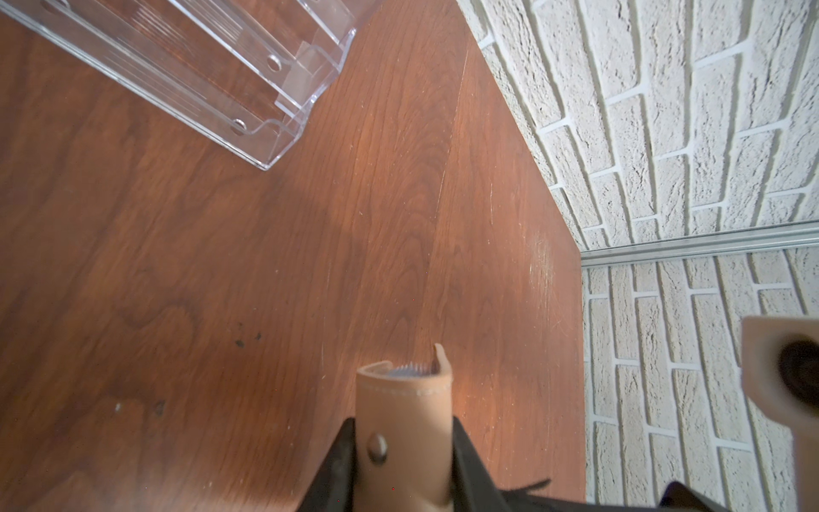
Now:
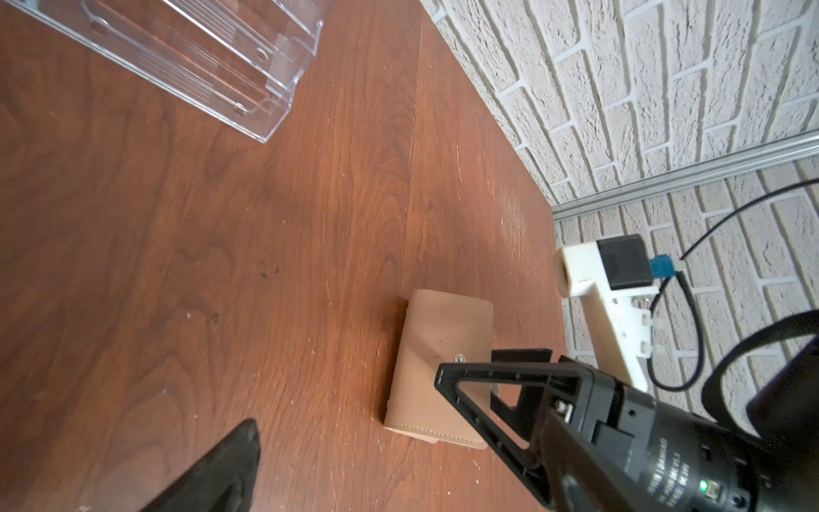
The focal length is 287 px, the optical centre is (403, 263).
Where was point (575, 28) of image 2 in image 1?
[636, 70]
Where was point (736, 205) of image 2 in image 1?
[796, 281]
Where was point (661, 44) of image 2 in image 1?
[733, 97]
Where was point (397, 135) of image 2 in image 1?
[428, 168]
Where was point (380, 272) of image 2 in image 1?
[390, 333]
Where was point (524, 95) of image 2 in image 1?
[567, 134]
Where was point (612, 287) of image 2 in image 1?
moved
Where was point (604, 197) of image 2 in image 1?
[640, 250]
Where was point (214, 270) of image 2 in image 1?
[168, 339]
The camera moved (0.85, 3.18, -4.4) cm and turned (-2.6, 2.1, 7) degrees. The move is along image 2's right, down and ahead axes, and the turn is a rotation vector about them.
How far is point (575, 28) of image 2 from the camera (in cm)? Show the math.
Match in image 1: (636, 70)
Lens distortion: small, but non-square pixels can throw off triangulation
Depth: about 42.1 cm
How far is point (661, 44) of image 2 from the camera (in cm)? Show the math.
Match in image 1: (733, 97)
Lens distortion: small, but non-square pixels can throw off triangulation
Depth: about 43.1 cm
